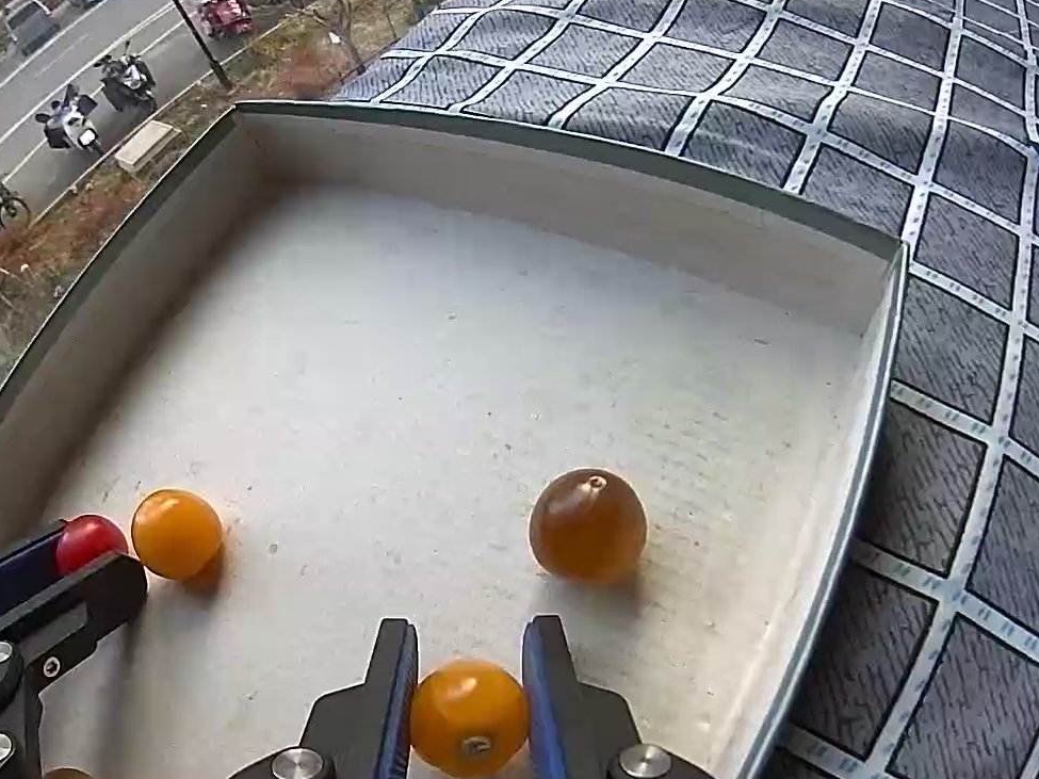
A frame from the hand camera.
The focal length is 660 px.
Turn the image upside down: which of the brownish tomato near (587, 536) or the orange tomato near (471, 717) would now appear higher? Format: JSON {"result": "the orange tomato"}
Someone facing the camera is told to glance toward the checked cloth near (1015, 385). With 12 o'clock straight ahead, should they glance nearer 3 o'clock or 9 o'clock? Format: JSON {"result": "9 o'clock"}
